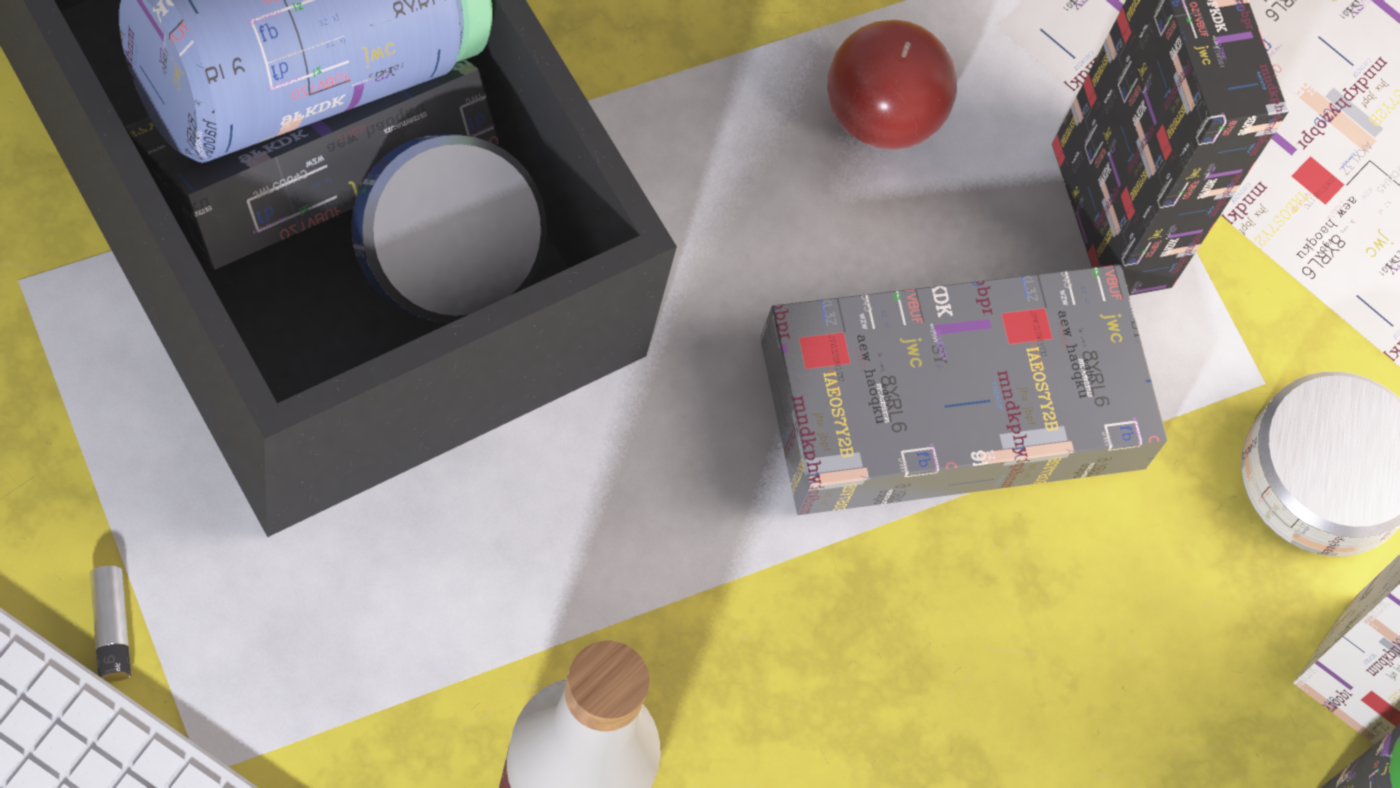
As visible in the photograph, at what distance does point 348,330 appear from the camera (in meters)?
1.334

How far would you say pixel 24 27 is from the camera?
127.9 centimetres

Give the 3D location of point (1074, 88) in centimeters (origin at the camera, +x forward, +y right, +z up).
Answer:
(144.0, 19.0, 15.5)

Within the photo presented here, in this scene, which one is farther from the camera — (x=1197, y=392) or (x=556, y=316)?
(x=1197, y=392)

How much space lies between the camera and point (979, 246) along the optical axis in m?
1.398

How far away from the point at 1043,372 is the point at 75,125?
1.506 ft

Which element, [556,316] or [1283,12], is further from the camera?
[1283,12]

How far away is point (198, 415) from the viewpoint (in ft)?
4.300

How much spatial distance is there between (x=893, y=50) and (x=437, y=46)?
236 mm

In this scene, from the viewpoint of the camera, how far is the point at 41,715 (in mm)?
1229

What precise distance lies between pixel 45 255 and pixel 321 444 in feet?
0.658

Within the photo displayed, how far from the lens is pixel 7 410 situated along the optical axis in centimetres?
130.0

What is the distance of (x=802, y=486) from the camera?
1.311 metres

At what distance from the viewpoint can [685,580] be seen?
4.297ft

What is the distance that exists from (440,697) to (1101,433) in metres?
0.330

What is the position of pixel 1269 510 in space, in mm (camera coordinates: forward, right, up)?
(1345, 270, -55)

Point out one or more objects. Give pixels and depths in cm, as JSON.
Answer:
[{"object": "can", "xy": [1327, 464], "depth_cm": 133.7}, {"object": "battery", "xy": [110, 623], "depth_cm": 125.2}]

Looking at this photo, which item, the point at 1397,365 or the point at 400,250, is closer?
the point at 400,250
